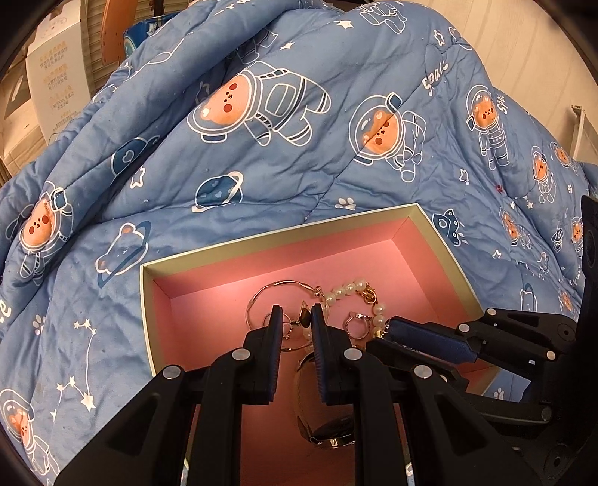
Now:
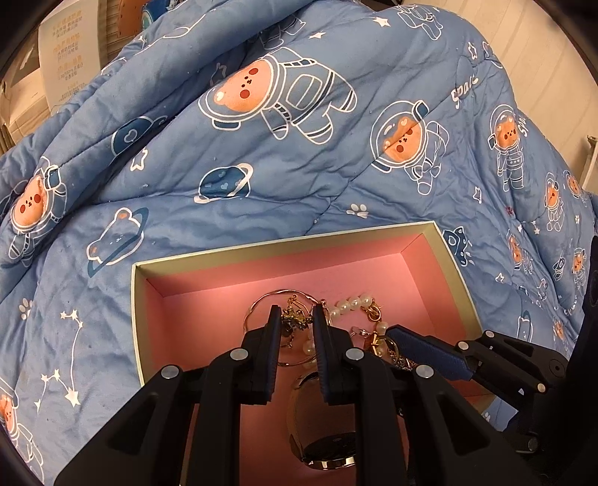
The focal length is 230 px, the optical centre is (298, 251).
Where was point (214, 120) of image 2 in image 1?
[202, 135]
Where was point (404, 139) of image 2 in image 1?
[381, 132]
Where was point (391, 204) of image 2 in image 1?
[377, 195]
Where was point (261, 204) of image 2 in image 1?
[253, 207]
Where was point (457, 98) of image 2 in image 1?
[429, 86]
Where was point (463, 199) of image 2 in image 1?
[450, 182]
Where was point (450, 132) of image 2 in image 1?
[427, 119]
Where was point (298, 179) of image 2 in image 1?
[285, 180]
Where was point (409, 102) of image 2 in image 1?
[381, 96]
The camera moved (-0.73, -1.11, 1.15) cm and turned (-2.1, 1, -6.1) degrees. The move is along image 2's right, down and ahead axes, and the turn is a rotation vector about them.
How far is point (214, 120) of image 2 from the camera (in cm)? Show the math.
Same point in image 1: (202, 135)
Lens distortion: too large to triangulate
Depth: about 13.5 cm
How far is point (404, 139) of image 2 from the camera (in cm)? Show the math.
Same point in image 1: (381, 132)
Lens distortion: too large to triangulate
Depth: about 18.2 cm
